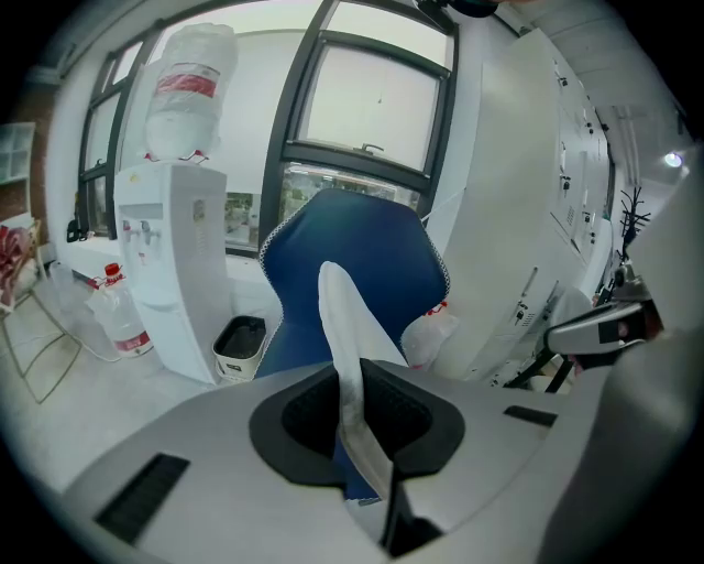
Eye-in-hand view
How far is the spot at pixel (226, 295) from me, looking through this camera? Report lengths in mm.
Answer: 661
Report the point-to-point distance between the spot at pixel (433, 315) and the spot at pixel (496, 339). Report lengths in mm.
Answer: 273
Quick one: depth of the spot at pixel (476, 202)? Report lengths in mm.
Answer: 618
Which is more close to camera, the spot at pixel (496, 339) or the spot at pixel (413, 225)?
Answer: spot at pixel (413, 225)
Report the point-to-point distance between the spot at pixel (420, 293) and the spot at pixel (226, 295). Report lengths in mm.
Answer: 795
The spot at pixel (420, 293) — depth? Report lengths in mm.
Answer: 421
